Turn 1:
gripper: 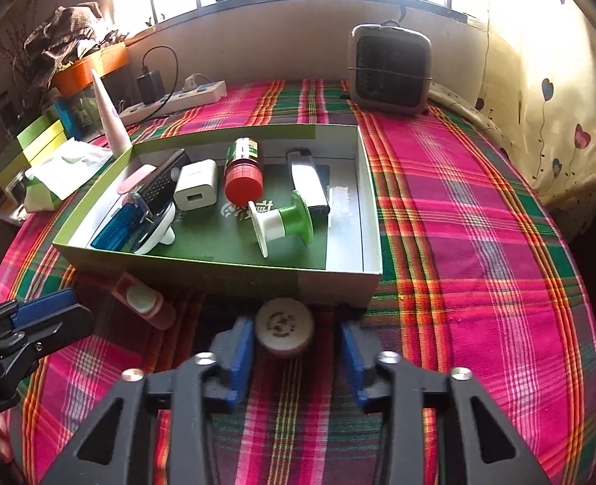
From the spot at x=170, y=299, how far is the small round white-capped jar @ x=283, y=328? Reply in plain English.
~7.8 centimetres
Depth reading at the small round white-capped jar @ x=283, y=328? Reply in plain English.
11.1 centimetres from the camera.
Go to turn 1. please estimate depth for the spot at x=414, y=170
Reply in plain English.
Estimated at 21.2 centimetres.
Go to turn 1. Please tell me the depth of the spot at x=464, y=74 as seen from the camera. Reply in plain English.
That's 35.3 centimetres.
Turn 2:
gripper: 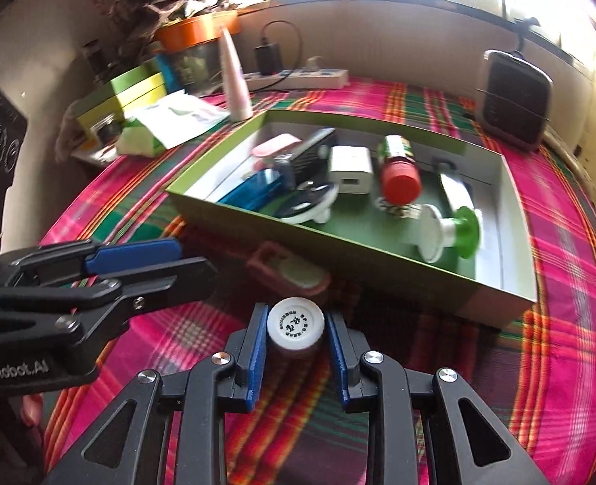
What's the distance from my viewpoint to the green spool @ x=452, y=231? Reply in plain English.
The depth is 12.2 centimetres.
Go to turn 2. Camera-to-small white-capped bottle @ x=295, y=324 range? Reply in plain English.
It's 10.8 centimetres away.
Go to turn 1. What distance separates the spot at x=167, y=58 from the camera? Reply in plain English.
Looks like 44.4 centimetres.
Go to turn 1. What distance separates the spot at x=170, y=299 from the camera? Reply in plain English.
Around 13.8 centimetres.
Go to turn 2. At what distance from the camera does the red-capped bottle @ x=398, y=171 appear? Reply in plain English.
15.5 centimetres or so.
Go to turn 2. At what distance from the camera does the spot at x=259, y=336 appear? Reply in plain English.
9.4 centimetres.
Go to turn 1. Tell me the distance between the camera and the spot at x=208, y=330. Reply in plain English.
I'd say 12.5 centimetres.
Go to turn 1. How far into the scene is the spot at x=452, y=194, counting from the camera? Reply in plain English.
Close to 19.0 centimetres.
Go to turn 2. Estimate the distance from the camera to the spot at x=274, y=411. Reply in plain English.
Somewhere near 9.9 centimetres.
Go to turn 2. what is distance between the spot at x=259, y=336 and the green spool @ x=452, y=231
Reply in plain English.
Around 11.6 centimetres.
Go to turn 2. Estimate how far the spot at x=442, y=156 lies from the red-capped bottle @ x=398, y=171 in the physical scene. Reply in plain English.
The distance is about 7.6 centimetres.
